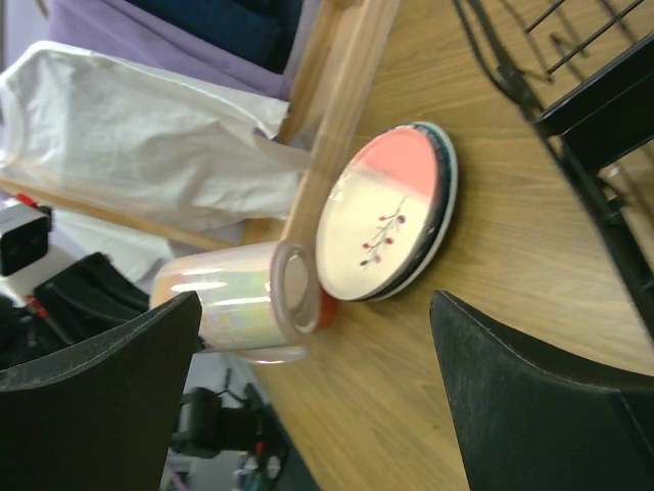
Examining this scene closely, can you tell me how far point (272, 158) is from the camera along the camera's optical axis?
0.59 meters

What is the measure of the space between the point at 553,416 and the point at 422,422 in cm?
34.0

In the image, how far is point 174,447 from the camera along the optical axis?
21.54 inches

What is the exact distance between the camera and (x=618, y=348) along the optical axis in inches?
10.12

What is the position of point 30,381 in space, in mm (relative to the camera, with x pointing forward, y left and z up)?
(72, 54, -24)

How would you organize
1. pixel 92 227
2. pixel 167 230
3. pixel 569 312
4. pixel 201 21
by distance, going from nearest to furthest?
pixel 569 312
pixel 201 21
pixel 167 230
pixel 92 227

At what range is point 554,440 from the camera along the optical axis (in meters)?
0.07

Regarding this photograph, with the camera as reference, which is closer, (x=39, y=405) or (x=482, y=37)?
(x=39, y=405)

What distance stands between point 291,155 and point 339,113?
0.10 m

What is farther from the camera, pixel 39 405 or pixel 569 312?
pixel 569 312

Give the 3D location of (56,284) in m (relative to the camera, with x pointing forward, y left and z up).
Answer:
(0.302, 0.208, -0.028)

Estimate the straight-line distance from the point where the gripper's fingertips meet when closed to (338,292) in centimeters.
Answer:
31.9

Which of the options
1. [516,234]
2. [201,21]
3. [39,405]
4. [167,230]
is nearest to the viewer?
[39,405]

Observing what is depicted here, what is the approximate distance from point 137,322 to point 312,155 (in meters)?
0.55

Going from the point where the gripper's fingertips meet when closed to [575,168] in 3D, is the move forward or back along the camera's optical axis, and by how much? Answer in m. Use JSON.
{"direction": "forward", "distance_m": 0.086}

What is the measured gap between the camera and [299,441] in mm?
543

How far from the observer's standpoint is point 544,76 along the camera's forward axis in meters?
0.36

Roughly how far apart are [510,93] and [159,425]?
0.750 feet

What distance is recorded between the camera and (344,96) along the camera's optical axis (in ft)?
2.07

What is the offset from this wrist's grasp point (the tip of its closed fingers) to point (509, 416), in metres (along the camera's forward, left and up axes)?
(-0.065, -0.044, -0.016)

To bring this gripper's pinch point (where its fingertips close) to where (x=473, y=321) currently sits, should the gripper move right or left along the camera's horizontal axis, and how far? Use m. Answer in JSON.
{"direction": "right", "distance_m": 0.045}

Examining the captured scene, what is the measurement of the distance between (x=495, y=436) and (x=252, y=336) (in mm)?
235

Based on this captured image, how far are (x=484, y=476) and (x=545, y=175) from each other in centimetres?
30.1

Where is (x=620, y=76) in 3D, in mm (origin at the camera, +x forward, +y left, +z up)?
(181, -133, 78)

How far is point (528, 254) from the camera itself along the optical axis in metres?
0.33

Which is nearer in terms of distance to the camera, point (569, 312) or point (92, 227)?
point (569, 312)

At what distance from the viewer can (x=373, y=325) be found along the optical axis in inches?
18.74
